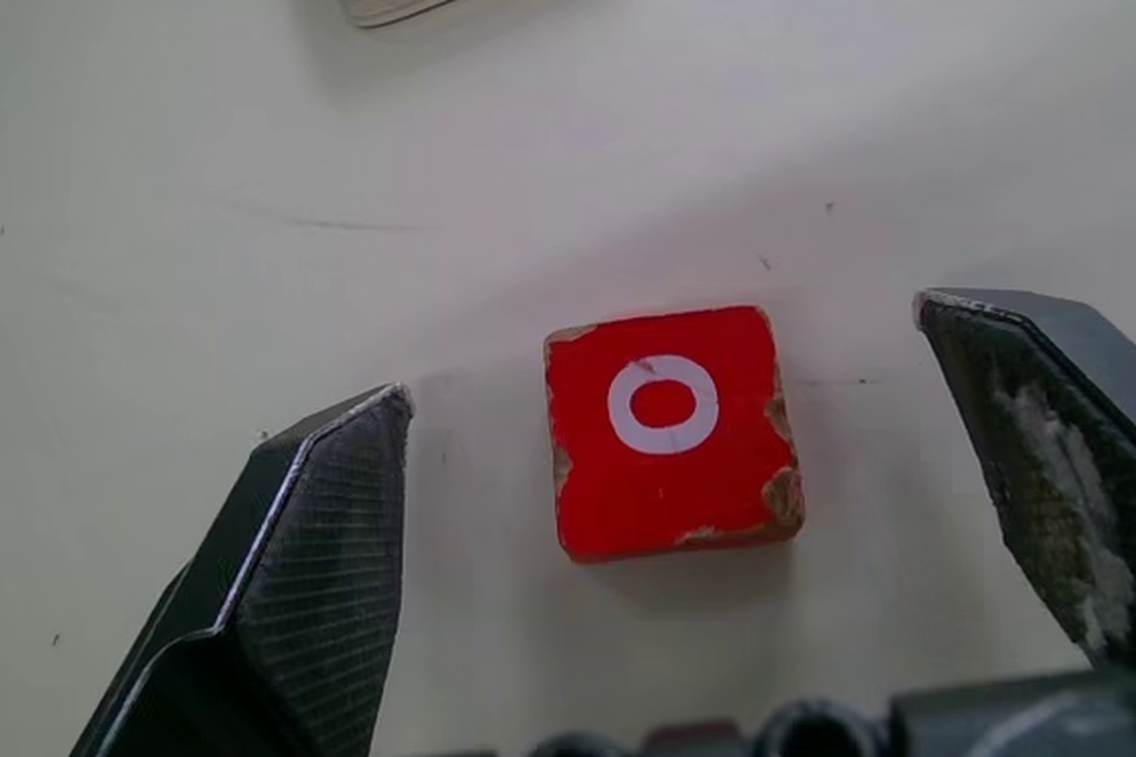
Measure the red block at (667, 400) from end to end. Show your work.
Real span ≈ 3.0 cm
Opposite edges: (658, 315), (684, 548)
Span in the image = √((684 - 658)² + (548 - 315)²) = 234 px
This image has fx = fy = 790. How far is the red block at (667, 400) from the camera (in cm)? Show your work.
Distance from the camera = focal length × real span / span in the image = 790 × 3.0 / 234 = 10.1 cm
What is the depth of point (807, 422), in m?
0.114
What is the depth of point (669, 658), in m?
0.105
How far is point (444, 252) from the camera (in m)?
0.128
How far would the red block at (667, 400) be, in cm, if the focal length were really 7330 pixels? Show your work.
Distance from the camera = focal length × real span / span in the image = 7330 × 3.0 / 234 = 94.0 cm
